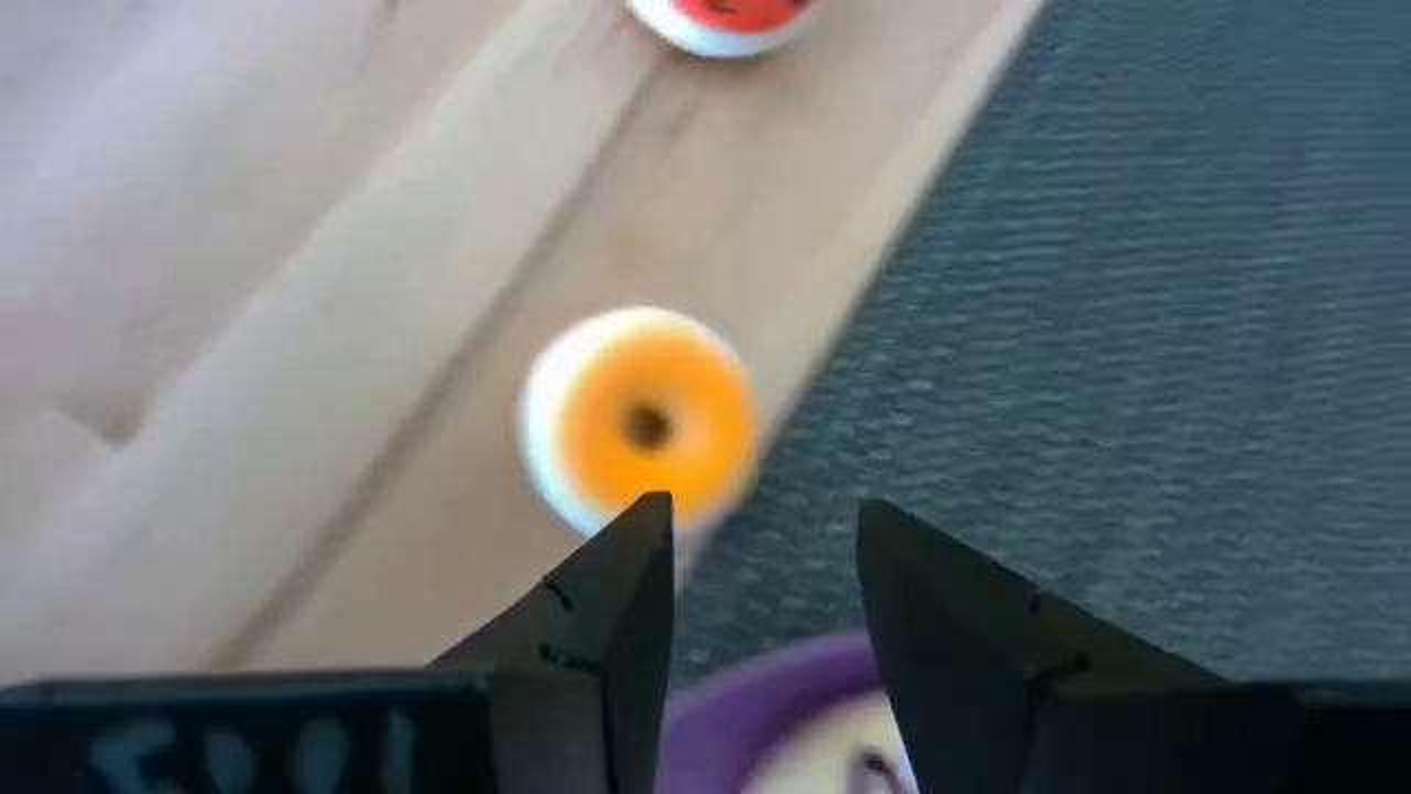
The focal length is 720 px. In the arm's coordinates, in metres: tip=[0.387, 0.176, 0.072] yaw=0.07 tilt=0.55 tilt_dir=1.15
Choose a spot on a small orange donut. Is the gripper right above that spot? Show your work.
Small orange donut: at (640, 420)
Going straight down, the gripper lands at: (704, 520)
Error right in the picture ≈ -0.014 m
Error up in the picture ≈ 0.021 m
Picture right, in the arm's axes = (cos(yaw), sin(yaw)) = (cos(0.07), sin(0.07)) = (0.998, 0.070)
Picture up, in the arm's axes = (-sin(yaw), cos(yaw)) = (-0.070, 0.998)
Move = error right × picture right + error up × picture up = -0.014 × (0.998, 0.070) + 0.021 × (-0.070, 0.998) = (-0.015, 0.020) m
New position = tip + move = (0.387, 0.176) + (-0.015, 0.020) = (0.372, 0.196) m
Distance to move = √((-0.015)² + 0.020²) = 0.025 m
Lined up (within 0.02 m)? 0.025 ≥ 0.02, so no
